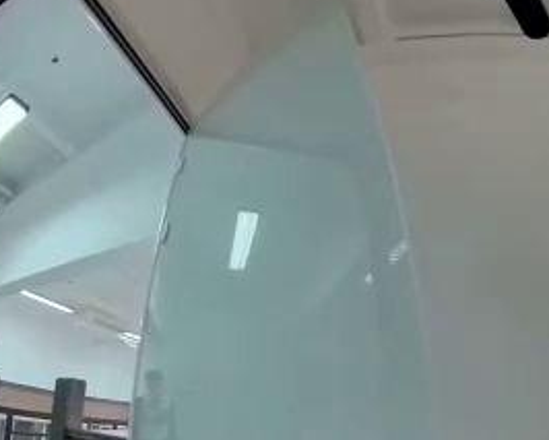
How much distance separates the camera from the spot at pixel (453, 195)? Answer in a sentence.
Seen from the camera, the spot at pixel (453, 195) lies at a depth of 126 centimetres.
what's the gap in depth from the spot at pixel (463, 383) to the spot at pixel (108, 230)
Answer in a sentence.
The depth of the spot at pixel (108, 230) minus the depth of the spot at pixel (463, 383) comes out to 135 centimetres.
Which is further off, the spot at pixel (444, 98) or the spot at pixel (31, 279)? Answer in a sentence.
Comparing how far the spot at pixel (444, 98) and the spot at pixel (31, 279) are from the camera, the farther is the spot at pixel (31, 279).
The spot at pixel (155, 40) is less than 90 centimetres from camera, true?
no
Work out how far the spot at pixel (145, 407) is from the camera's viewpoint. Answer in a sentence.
The camera is separated from the spot at pixel (145, 407) by 79 centimetres.
